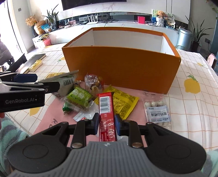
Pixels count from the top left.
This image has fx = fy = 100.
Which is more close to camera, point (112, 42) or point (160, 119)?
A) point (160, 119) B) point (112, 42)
A)
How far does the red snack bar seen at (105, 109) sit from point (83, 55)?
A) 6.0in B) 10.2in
A)
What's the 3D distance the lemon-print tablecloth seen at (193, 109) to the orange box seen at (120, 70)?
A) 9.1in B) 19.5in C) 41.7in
A)
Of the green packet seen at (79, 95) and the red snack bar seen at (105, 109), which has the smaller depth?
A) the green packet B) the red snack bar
B)
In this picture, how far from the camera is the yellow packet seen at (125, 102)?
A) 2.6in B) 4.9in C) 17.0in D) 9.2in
D)
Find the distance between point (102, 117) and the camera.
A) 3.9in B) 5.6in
B)
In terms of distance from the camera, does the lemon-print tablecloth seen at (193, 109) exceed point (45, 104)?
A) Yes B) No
B)
